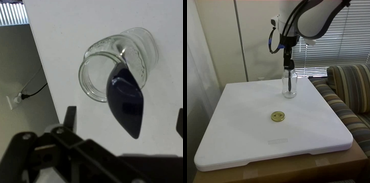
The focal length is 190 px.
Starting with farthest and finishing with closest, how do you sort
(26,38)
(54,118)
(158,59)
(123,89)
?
1. (54,118)
2. (26,38)
3. (158,59)
4. (123,89)

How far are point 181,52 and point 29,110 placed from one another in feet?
2.71

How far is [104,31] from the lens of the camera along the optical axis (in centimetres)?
36.6

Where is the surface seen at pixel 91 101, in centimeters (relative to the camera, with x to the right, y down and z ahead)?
(-0.1, 2.5, 44.7)

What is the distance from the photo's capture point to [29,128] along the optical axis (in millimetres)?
970

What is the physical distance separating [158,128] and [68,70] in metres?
0.24

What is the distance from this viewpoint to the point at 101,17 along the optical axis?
359 millimetres

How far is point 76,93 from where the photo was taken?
0.46 m

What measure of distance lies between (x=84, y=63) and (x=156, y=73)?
184 millimetres

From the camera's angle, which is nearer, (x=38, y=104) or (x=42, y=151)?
(x=42, y=151)

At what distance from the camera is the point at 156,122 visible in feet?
1.27

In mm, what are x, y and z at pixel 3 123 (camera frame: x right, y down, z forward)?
(-395, 145, 847)

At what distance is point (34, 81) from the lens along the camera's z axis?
1.00 metres

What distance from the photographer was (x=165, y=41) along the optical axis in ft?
1.06

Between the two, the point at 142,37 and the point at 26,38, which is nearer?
the point at 142,37

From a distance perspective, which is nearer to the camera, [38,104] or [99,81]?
[99,81]

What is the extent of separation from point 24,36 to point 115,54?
86.2 cm

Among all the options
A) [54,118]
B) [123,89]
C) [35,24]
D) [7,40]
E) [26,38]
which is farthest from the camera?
[54,118]

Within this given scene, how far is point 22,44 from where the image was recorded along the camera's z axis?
3.078 feet

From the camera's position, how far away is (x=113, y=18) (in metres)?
0.35

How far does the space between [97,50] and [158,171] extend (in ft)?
0.54

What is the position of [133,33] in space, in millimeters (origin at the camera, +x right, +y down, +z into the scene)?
(72, -100, 320)

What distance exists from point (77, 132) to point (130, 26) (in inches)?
12.01
